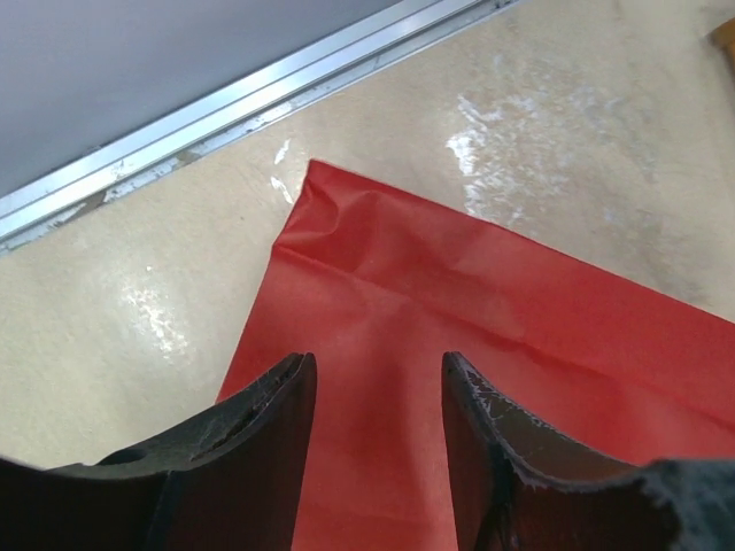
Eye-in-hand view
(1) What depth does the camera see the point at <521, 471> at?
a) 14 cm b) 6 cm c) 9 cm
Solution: b
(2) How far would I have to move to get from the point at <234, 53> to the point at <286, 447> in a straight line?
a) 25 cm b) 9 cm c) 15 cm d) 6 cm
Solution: a
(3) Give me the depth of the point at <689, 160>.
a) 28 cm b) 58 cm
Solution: a
